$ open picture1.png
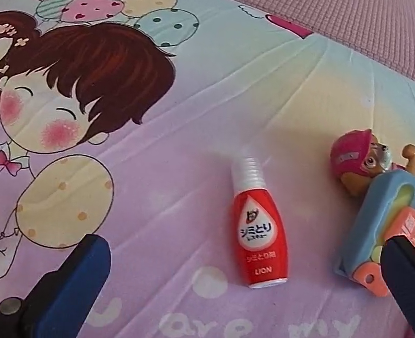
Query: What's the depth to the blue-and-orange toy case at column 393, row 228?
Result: The photo places the blue-and-orange toy case at column 393, row 228 at a depth of 0.155 m.
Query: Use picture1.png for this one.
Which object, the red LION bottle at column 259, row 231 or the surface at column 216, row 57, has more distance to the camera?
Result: Between the red LION bottle at column 259, row 231 and the surface at column 216, row 57, the greater distance from the camera belongs to the surface at column 216, row 57.
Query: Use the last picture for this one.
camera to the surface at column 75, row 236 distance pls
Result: The surface at column 75, row 236 has a depth from the camera of 0.174 m.
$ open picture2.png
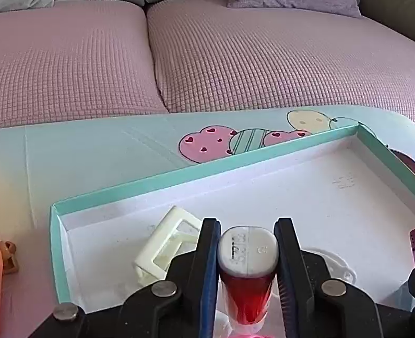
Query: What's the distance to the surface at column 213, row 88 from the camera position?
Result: The surface at column 213, row 88 lies at roughly 0.432 m from the camera.
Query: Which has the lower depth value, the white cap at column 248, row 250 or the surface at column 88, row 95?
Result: Of the white cap at column 248, row 250 and the surface at column 88, row 95, nearest the camera position is the white cap at column 248, row 250.
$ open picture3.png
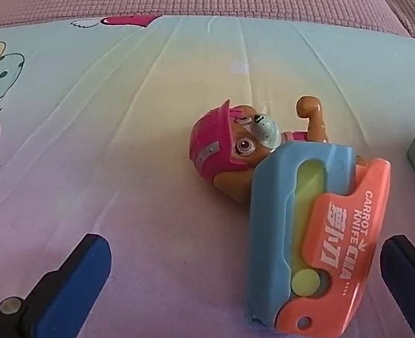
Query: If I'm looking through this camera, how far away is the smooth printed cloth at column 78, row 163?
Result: From where the picture was taken, the smooth printed cloth at column 78, row 163 is about 0.160 m away.
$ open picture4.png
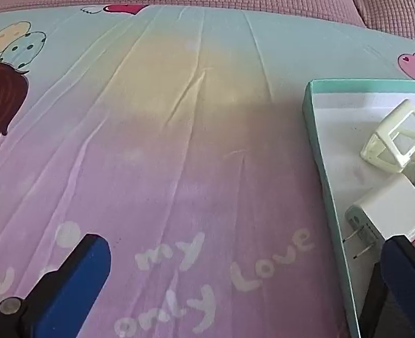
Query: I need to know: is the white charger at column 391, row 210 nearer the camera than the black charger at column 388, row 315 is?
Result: no
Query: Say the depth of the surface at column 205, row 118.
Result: The surface at column 205, row 118 appears at a camera distance of 0.239 m.
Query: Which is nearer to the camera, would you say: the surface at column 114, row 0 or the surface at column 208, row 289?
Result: Looking at the surface at column 114, row 0 and the surface at column 208, row 289, what sits nearer the lens is the surface at column 208, row 289.
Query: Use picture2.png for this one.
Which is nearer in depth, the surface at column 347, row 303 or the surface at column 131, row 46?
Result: Comparing how far the surface at column 347, row 303 and the surface at column 131, row 46 are from the camera, the nearer is the surface at column 347, row 303.
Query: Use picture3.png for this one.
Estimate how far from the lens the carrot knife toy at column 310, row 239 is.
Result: The carrot knife toy at column 310, row 239 lies at roughly 0.103 m from the camera.
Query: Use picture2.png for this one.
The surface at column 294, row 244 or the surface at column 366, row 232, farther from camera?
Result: Comparing the surface at column 366, row 232 and the surface at column 294, row 244, the more distant object is the surface at column 366, row 232.
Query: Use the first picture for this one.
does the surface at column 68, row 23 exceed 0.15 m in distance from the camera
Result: yes
